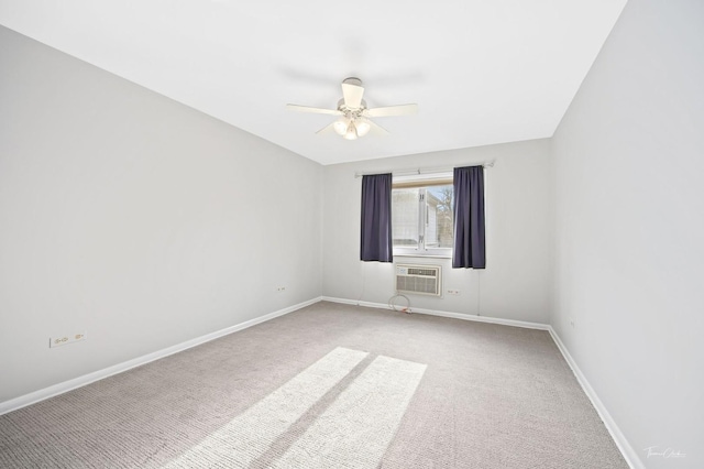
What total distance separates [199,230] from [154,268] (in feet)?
1.95

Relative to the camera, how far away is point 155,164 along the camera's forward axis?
276 cm

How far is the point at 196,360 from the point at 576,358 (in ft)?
11.5

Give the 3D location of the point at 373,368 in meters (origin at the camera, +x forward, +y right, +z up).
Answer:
(2.66, 0.20, -1.24)

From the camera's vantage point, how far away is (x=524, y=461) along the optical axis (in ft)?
5.09

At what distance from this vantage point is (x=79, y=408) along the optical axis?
1.97 metres

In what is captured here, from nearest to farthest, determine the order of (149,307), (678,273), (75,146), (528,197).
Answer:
(678,273), (75,146), (149,307), (528,197)

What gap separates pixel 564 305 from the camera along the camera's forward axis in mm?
3029

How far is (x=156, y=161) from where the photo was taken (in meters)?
2.77

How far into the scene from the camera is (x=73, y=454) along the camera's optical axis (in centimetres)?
158

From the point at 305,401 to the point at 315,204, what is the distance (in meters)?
3.54

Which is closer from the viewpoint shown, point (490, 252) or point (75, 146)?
point (75, 146)

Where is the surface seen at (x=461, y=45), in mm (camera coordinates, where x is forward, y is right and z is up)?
(2020, 773, 1332)

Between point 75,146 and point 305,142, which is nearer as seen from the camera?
point 75,146

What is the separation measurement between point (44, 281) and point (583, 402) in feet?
13.3

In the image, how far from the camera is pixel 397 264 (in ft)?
15.4

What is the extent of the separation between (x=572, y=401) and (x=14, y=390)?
394 centimetres

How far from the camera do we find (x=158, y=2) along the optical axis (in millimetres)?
1690

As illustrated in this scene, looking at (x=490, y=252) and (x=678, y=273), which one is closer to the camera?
(x=678, y=273)

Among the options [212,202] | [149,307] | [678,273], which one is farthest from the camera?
[212,202]

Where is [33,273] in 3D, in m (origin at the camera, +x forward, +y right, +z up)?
(2.03, -2.26, -0.28)

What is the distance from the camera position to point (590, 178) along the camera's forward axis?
2.23 m

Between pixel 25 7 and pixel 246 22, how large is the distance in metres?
1.30
